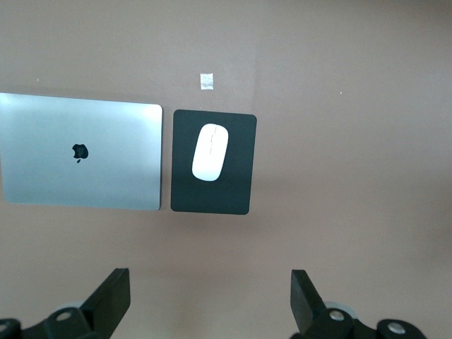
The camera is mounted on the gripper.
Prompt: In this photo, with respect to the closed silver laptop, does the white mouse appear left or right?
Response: Right.

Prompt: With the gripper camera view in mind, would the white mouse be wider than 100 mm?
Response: Nope.

